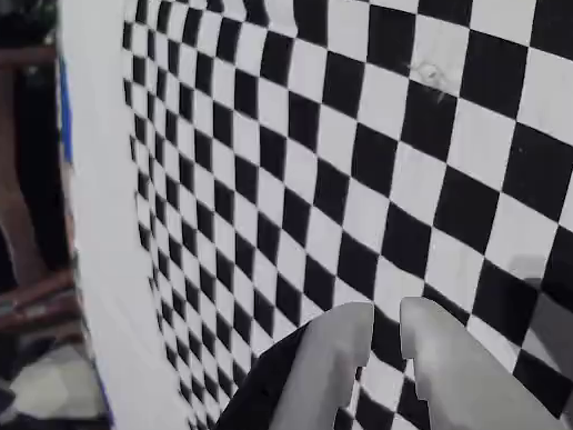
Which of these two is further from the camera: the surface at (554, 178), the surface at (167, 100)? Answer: surface at (167, 100)
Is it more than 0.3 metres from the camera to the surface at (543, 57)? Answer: no
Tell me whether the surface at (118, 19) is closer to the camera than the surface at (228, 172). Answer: no
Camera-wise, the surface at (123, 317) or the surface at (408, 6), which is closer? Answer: surface at (408, 6)
